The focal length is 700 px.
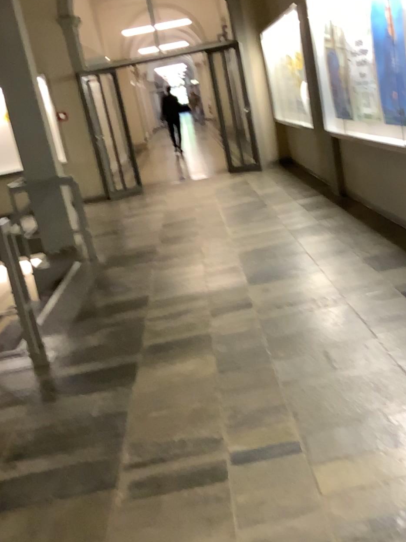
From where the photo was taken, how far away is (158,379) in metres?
3.83

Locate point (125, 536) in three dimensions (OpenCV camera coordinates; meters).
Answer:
(-0.27, 0.93, 2.44)

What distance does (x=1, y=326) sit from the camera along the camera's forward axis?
4930 millimetres

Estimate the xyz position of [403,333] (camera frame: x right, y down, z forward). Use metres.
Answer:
(1.09, 0.34, 3.74)

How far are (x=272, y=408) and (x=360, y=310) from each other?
1281 millimetres

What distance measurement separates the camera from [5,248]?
4628 mm

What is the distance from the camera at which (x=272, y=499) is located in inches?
97.1

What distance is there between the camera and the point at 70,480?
2923mm

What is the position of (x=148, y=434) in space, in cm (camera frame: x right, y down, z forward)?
(-25, 75, 318)

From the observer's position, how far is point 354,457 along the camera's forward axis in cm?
263

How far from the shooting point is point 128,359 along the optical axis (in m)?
4.24

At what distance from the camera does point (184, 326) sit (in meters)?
4.60

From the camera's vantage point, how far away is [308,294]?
4713 millimetres
